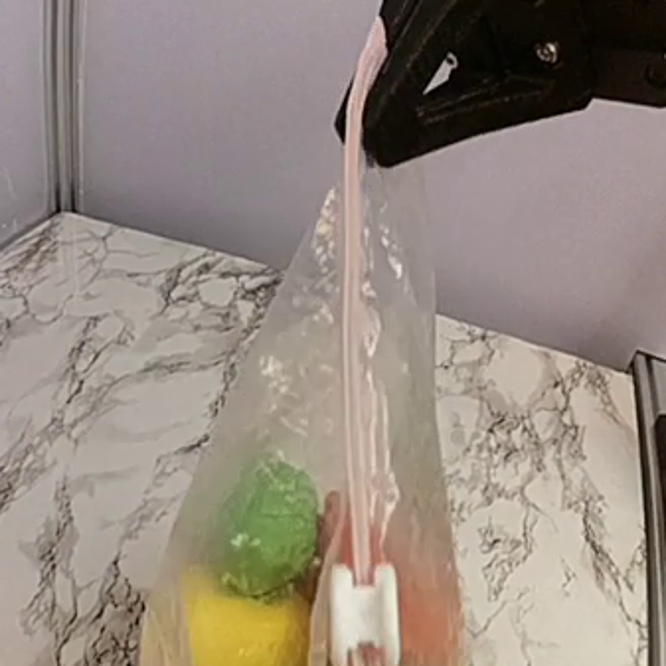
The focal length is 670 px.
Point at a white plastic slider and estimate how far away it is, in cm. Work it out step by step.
Position in the image: (364, 619)
Endpoints: (330, 620), (397, 619)
Apparent size = √((397 - 330)² + (620 - 619)²) = 67 px
Actual size ≈ 1.1 cm
Depth = focal length · actual size / apparent size = 670 · 1.1 / 67 = 11.0 cm
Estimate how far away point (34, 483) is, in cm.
44.1
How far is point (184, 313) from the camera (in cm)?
63.5
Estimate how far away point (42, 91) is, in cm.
68.7
